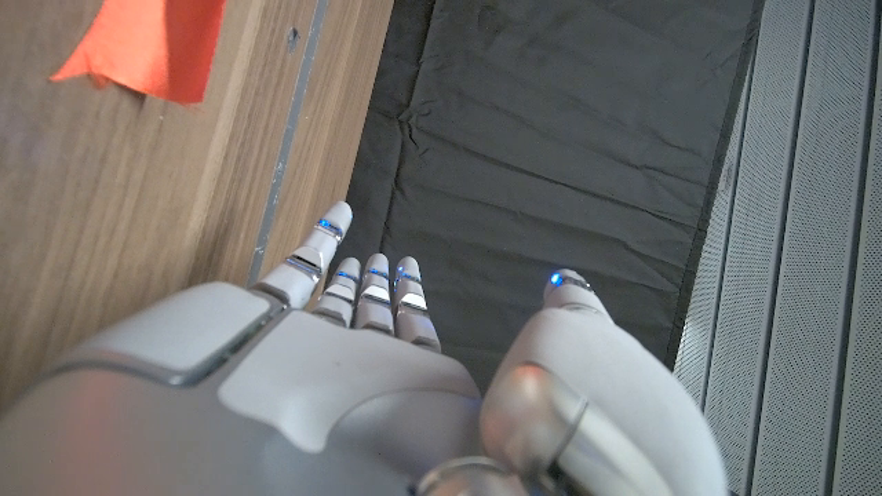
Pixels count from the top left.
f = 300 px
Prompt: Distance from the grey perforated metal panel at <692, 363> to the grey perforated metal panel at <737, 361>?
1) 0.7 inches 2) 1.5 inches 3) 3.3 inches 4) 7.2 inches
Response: 4) 7.2 inches

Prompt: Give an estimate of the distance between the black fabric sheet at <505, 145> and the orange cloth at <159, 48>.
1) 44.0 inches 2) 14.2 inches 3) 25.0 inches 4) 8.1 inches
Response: 3) 25.0 inches

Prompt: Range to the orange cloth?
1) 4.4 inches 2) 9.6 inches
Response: 1) 4.4 inches

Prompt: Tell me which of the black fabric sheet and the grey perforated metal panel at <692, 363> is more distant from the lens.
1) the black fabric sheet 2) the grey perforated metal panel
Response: 2) the grey perforated metal panel

